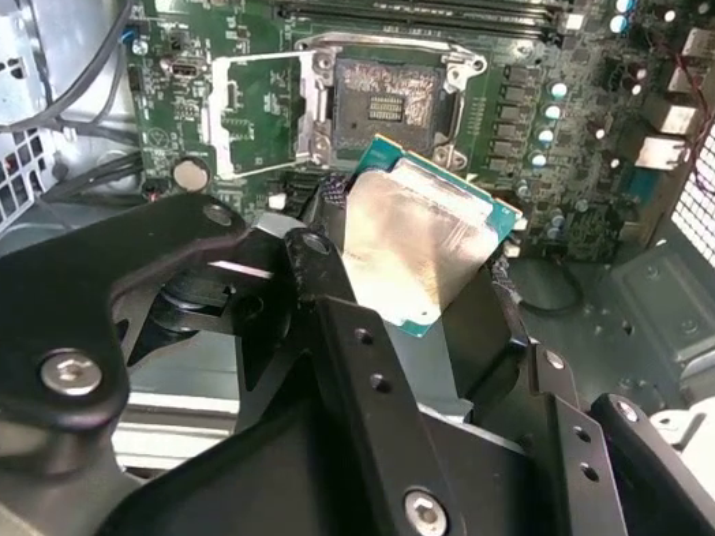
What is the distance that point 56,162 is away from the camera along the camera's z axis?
13.69 inches

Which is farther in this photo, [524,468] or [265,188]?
[265,188]

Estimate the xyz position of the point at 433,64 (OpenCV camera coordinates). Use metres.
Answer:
(0.041, -0.108, 0.290)

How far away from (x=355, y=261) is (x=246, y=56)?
0.625ft

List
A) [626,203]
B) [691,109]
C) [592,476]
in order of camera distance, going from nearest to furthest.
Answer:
[592,476] < [691,109] < [626,203]

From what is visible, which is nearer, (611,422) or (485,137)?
(611,422)

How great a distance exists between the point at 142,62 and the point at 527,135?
8.60 inches

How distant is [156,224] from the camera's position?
3.66 inches

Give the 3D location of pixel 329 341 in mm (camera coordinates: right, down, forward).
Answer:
(-4, 11, 83)

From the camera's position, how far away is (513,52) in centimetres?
28.7

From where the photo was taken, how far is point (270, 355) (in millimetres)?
104

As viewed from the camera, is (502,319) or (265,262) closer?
(265,262)

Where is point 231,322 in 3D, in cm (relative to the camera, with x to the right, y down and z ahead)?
(-2.4, 1.1, 10.6)

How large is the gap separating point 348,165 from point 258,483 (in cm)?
27.6

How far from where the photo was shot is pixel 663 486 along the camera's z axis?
0.303ft

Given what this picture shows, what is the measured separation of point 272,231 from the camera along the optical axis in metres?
0.12

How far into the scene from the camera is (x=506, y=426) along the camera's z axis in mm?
105

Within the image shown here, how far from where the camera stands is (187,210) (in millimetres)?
101

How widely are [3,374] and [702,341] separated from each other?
0.26 metres

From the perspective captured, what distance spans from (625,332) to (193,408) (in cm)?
21.9

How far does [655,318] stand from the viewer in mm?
266

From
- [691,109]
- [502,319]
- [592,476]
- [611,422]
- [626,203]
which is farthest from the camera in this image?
[626,203]

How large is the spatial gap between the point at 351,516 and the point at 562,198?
1.013ft
